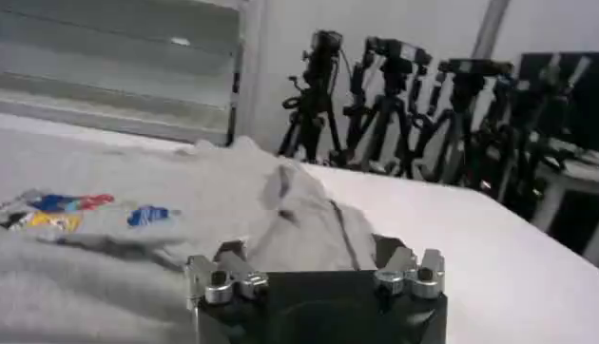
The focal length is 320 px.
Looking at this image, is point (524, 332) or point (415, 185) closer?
point (524, 332)

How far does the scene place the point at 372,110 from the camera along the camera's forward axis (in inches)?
42.12

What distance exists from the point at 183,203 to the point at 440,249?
27.0 cm

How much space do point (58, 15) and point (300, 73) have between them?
91.6 cm

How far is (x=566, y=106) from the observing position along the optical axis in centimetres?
103.9

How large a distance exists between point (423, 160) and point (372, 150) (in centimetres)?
32.7

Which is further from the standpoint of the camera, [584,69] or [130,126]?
[584,69]

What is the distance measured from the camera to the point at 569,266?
335 mm

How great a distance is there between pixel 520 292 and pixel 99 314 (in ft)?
1.068

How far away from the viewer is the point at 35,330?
16.1 cm

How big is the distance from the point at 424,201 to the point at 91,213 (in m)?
0.408

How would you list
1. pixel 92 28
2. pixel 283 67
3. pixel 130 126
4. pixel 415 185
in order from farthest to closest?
pixel 283 67
pixel 92 28
pixel 130 126
pixel 415 185

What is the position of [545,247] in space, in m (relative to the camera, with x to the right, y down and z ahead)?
(0.299, 0.092, 0.372)

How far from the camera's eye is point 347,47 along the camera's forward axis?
145.6 cm

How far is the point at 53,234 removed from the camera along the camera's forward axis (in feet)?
0.786

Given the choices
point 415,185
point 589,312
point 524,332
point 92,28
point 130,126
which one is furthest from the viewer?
point 92,28

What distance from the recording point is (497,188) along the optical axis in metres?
1.163

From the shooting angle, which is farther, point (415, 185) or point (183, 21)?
point (183, 21)

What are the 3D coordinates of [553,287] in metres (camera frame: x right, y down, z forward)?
(0.241, 0.109, 0.289)

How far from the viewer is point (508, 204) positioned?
3.720 feet

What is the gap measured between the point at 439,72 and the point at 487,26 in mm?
522

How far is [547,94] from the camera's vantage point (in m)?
1.061

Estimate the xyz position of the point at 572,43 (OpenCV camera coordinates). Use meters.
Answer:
(1.361, -0.640, 1.544)
